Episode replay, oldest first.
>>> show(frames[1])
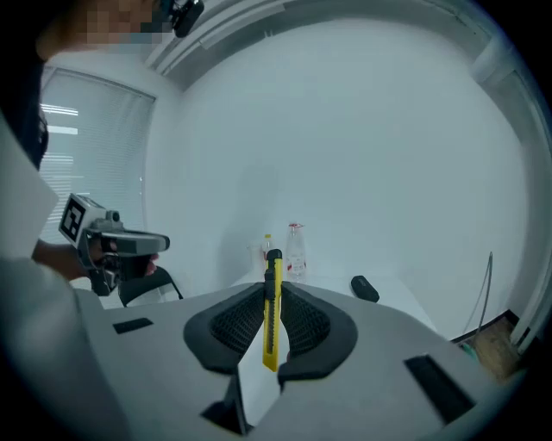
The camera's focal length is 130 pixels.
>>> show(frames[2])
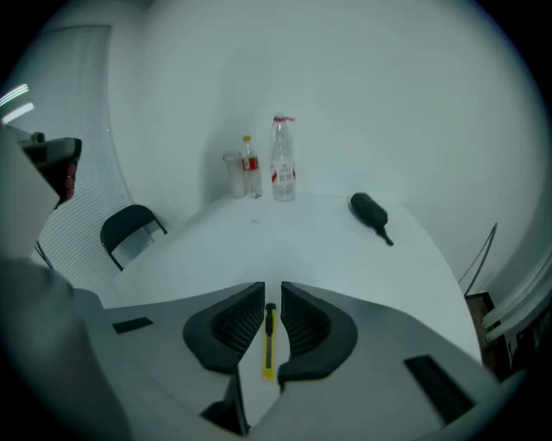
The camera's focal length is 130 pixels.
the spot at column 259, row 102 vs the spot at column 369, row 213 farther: spot at column 259, row 102
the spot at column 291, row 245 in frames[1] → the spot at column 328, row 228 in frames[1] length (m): 0.192
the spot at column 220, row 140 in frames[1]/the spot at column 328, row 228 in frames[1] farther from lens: spot at column 220, row 140 in frames[1]
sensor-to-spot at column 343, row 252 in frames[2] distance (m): 0.268
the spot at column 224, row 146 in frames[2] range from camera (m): 0.535
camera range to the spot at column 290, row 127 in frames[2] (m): 0.394
